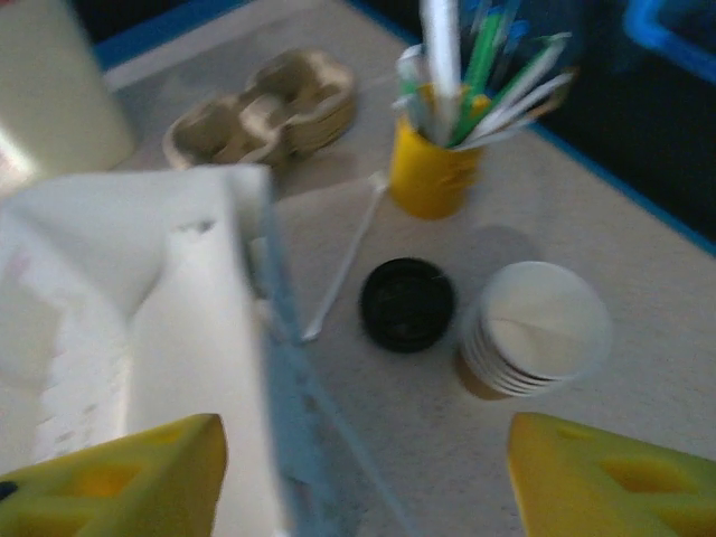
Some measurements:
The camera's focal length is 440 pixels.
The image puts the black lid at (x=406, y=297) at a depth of 43.1 centimetres.
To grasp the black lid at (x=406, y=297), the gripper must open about 8.7 centimetres.
